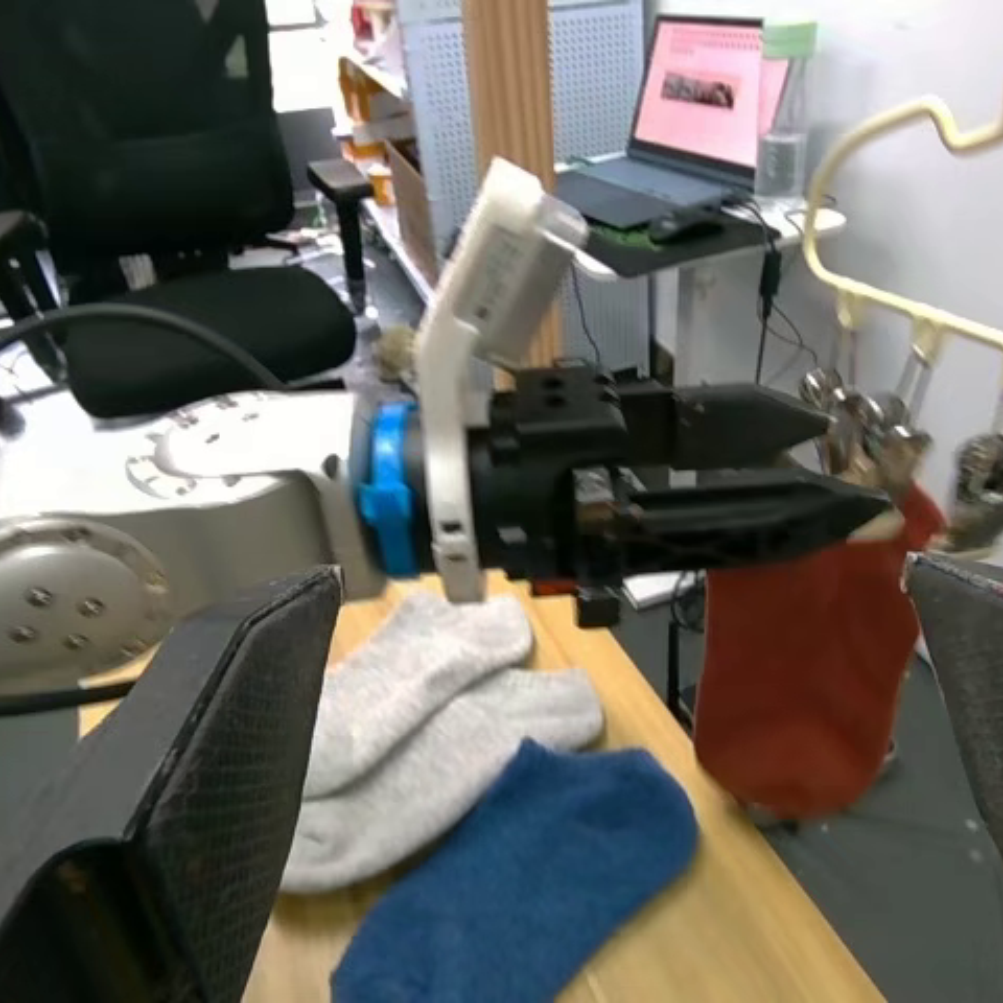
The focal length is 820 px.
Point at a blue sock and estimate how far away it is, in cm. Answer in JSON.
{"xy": [575, 841], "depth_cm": 39.1}
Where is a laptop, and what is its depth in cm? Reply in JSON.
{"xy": [709, 88], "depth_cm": 127.7}
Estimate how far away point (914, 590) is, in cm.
10.9
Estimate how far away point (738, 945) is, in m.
0.36
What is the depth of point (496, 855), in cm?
38.7
